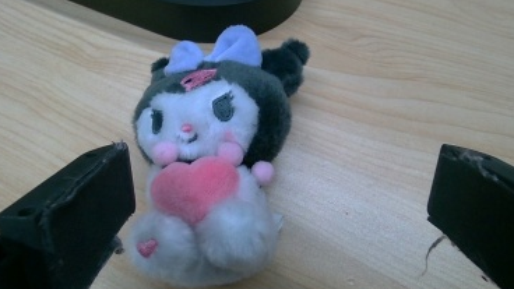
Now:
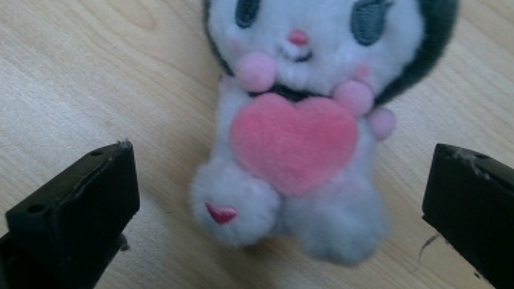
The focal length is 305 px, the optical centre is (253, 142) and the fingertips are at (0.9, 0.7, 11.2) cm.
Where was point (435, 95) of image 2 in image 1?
[325, 161]
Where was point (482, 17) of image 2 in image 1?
[337, 108]
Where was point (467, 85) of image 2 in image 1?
[346, 150]
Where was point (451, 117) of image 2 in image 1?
[344, 174]
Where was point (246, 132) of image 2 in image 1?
[158, 184]
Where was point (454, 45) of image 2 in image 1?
[325, 127]
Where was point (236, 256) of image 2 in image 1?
out of view
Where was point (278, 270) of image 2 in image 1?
out of view
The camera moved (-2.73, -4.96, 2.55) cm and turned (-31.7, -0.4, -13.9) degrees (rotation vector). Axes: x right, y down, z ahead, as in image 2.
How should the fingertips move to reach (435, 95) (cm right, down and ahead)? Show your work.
In image 1: (325, 161)
Lens distortion: small
Corrected for the turn = (325, 161) rotated by (31.7, 0.4, 13.9) degrees = (350, 1)
Parallax in y = 1 - 95 = -94 px
Pixels from centre = 1 - 142 = -141 px
Depth = (focal length * move down - pixels from centre * move ahead) / parallax = (305 * (-4.96) - (-141) * 2.55) / (-94) = (-1512.8 - (-359.55)) / (-94) = -1153.25 / (-94) = 12.3 cm
Right of the camera = (x - centre x) * depth / focal length = (435 - 253) * 12.3 / 305 = 7.3 cm
Down from the camera = (y - centre y) * depth / focal length = (95 - 142) * 12.3 / 305 = -1.9 cm
Offset = (right, down, depth) - fingertips = (7.3, -1.9, 12.3) - (0.9, 0.7, 11.2) = (6.4, -2.6, 1.1) cm
Between the fingers? no
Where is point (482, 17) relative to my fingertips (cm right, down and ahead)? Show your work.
In image 1: (337, 108)
Lens distortion: small
Corrected for the turn = (337, 108) rotated by (31.7, 0.4, 13.9) degrees = (390, -64)
Parallax in x = 390 - 482 = -92 px
Pixels from centre = 390 - 253 = 137 px
Depth = (focal length * move right - pixels from centre * move ahead) / parallax = (305 * (-2.73) - 137 * 2.55) / (-92) = (-832.65 - 349.35) / (-92) = -1182 / (-92) = 12.8 cm
Right of the camera = (x - centre x) * depth / focal length = (482 - 253) * 12.8 / 305 = 9.6 cm
Down from the camera = (y - centre y) * depth / focal length = (17 - 142) * 12.8 / 305 = -5.2 cm
Offset = (right, down, depth) - fingertips = (9.6, -5.2, 12.8) - (0.9, 0.7, 11.2) = (8.7, -5.9, 1.6) cm
Between the fingers? no
